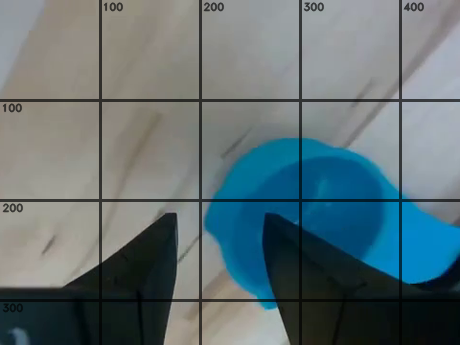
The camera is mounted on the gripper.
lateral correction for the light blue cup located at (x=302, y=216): Right
